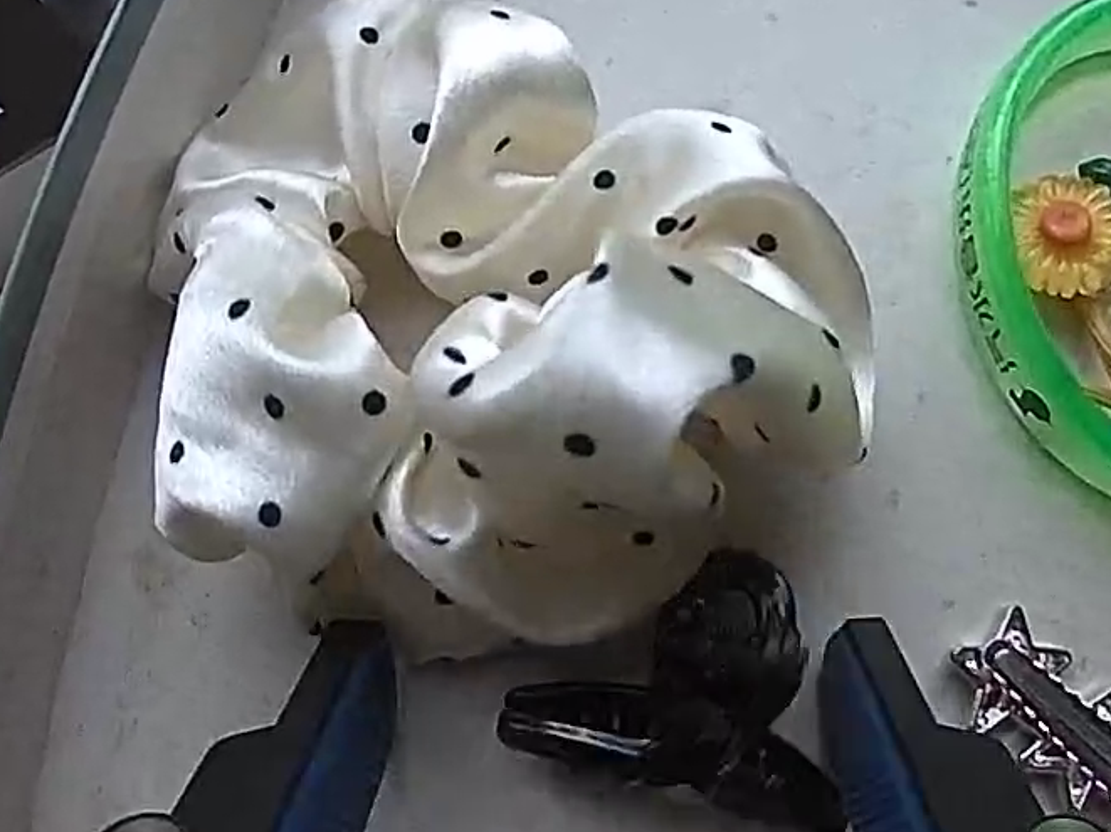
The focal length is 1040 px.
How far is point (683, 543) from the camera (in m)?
0.11
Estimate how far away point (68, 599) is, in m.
0.13
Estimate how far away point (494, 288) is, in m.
0.11
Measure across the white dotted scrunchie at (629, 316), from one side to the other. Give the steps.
Real size ~ 5.9 cm
Edges: (382, 616), (598, 135)
Apparent size = sqrt((598 - 382)**2 + (616 - 135)**2) = 527 px
